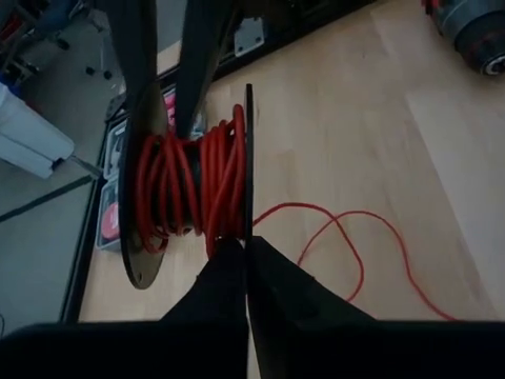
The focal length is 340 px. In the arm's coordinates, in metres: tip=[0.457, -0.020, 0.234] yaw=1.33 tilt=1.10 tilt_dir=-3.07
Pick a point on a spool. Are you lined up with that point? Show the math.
Spool: at (188, 190)
Where the gripper would land if it went straight down: (389, 370)
Error right in the image ≈ -0.013 m
Error up in the image ≈ 0.018 m
Image right, in the arm's axes = (cos(yaw), sin(yaw)) = (cos(1.33), sin(1.33)) = (0.238, 0.971)
Image up, in the arm's axes = (-sin(yaw), cos(yaw)) = (-0.971, 0.238)
Move = error right × image right + error up × image up = -0.013 × (0.238, 0.971) + 0.018 × (-0.971, 0.238) = (-0.021, -0.008) m
Goal = tip + move = (0.457, -0.020) + (-0.021, -0.008) = (0.436, -0.028) m
Distance to move = √((-0.021)² + (-0.008)²) = 0.022 m
Lined up (within 0.02 m)? 0.022 ≥ 0.02, so no
